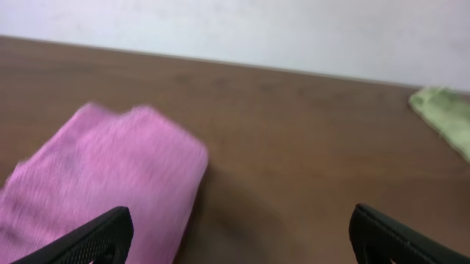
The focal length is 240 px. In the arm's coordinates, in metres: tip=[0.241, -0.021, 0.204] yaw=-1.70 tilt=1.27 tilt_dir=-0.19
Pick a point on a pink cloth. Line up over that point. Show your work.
Pink cloth: pixel (150, 183)
Spot straight below the gripper: below the image
Gap right in the image ~ -0.060 m
Gap up in the image ~ 0.092 m
Image right, in the arm's axes = (cos(yaw), sin(yaw)) = (cos(-1.70), sin(-1.70)) = (-0.129, -0.992)
Image up, in the arm's axes = (-sin(yaw), cos(yaw)) = (0.992, -0.129)
Move = gap right * image right + gap up * image up = -0.060 * (-0.129, -0.992) + 0.092 * (0.992, -0.129) = (0.099, 0.048) m
Goal = tip + move = (0.241, -0.021) + (0.099, 0.048) = (0.340, 0.027) m
Length of the move = sqrt(0.099**2 + 0.048**2) = 0.110 m
Lined up before the move (within 0.02 m)? 0.110 >= 0.02, so no
